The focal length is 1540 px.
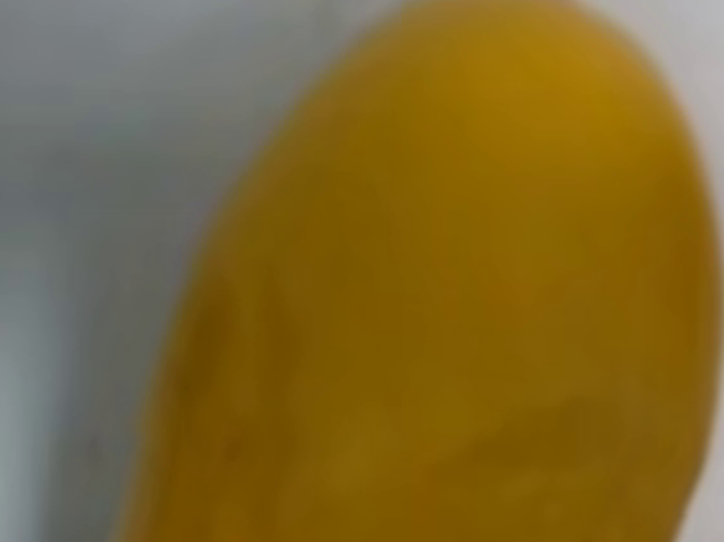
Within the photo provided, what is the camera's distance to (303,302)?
136 millimetres

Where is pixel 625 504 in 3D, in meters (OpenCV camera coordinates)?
(0.023, 0.021, 0.139)

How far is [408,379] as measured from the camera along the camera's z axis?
134mm

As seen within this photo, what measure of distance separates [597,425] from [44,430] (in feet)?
0.265

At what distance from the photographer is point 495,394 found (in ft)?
0.442

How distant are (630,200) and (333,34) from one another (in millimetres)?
51

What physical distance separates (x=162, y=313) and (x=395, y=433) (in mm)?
60

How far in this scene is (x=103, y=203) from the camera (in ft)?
0.608

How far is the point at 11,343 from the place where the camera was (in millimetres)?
189

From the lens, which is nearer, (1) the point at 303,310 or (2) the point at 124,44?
(1) the point at 303,310

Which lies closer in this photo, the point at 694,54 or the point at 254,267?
the point at 254,267

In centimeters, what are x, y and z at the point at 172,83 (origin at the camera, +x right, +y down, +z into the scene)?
(-2.2, -2.2, 18.3)

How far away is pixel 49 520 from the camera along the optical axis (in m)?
0.192

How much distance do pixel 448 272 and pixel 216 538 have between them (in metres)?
0.031

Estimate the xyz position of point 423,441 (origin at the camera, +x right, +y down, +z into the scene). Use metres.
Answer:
(0.005, 0.015, 0.134)

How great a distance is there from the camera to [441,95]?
14.2 cm

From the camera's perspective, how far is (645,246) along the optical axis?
0.143m

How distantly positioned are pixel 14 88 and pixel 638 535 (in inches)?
3.59

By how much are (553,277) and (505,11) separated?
28 mm

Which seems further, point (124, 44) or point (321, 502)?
point (124, 44)

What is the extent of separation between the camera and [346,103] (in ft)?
0.471
